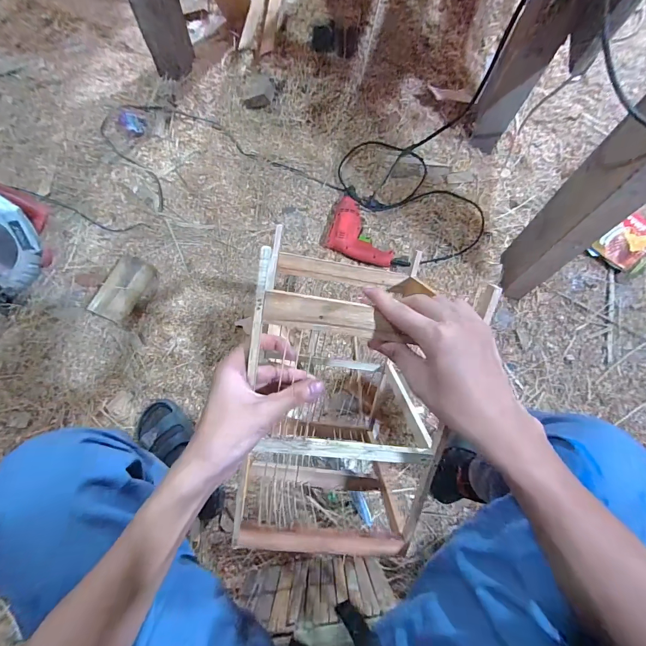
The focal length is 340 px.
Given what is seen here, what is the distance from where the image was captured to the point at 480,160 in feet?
3.26

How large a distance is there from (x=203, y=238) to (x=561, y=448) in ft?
2.90

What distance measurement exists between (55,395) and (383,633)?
81.7 centimetres

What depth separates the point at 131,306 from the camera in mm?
836

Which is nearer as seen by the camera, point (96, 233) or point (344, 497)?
point (344, 497)

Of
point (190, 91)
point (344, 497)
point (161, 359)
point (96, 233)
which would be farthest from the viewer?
point (190, 91)

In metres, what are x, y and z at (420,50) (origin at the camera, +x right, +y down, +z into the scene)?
(0.279, -0.780, 0.987)

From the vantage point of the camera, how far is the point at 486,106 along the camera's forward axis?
35.47 inches

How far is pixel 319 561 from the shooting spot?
0.68 meters

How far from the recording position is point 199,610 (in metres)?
0.35

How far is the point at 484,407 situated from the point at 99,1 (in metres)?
1.98

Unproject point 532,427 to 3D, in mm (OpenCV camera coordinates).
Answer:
(162, 80, 266)

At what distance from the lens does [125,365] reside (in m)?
0.82

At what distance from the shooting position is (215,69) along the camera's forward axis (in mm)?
1020

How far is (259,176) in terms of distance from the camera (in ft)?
3.21

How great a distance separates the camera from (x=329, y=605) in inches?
20.24

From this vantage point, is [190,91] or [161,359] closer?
[161,359]

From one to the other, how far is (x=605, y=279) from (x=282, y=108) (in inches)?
39.57

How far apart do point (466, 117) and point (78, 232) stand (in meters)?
1.09

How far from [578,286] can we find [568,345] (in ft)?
0.56

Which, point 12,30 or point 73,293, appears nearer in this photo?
point 73,293

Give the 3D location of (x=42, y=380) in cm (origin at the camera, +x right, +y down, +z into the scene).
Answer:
(-65.4, 13.4, 80.6)

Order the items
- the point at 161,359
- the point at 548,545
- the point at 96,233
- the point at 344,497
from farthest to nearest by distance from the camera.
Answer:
the point at 96,233, the point at 161,359, the point at 344,497, the point at 548,545
